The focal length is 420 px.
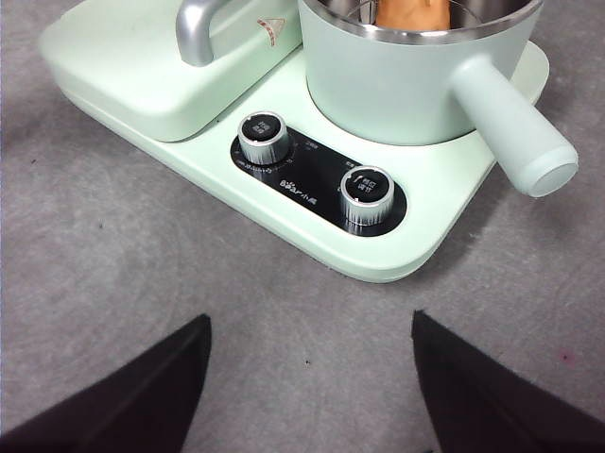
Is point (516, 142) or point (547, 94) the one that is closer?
point (516, 142)

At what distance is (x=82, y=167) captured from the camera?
1.269ft

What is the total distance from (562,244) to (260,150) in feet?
0.755

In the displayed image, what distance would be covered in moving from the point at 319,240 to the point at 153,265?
0.141 meters

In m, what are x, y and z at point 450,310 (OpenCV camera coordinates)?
(0.096, 0.058, 0.293)

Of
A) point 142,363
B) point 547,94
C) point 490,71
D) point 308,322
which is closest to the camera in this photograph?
point 142,363

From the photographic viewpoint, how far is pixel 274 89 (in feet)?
1.125

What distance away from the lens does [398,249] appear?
10.15 inches

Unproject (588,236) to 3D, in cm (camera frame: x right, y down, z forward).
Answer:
(20.6, 0.8, 31.6)

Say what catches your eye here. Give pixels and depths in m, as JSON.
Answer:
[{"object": "orange-brown potato", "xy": [413, 14], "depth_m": 0.318}]

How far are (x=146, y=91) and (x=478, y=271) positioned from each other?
26.9 cm

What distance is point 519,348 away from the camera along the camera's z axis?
0.905 feet

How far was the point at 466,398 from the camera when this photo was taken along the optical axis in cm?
8.7

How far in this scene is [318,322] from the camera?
29.4 centimetres

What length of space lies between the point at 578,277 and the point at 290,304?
0.202m

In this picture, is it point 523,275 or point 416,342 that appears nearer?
point 416,342

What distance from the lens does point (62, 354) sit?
0.292 metres

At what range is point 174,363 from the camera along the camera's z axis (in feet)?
0.314
